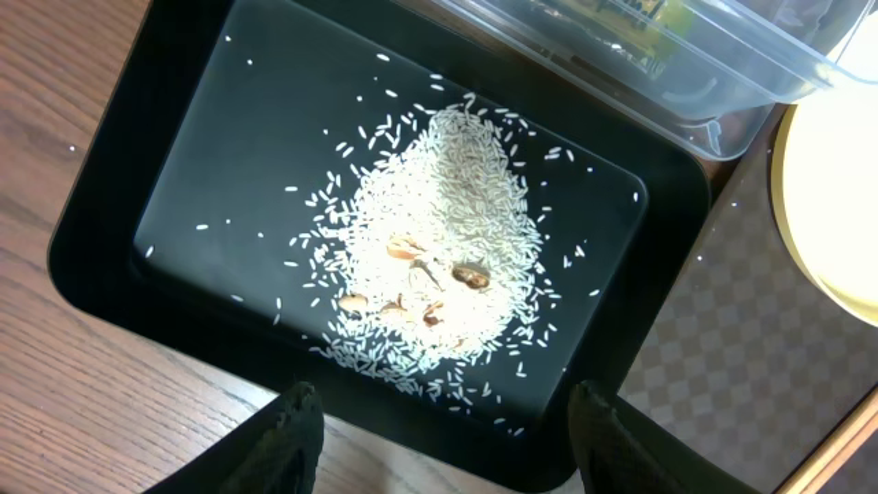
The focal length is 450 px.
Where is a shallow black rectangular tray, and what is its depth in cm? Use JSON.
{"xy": [107, 283], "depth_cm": 22.1}
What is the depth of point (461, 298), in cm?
24.8
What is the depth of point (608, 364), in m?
0.238
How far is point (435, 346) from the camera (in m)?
0.251
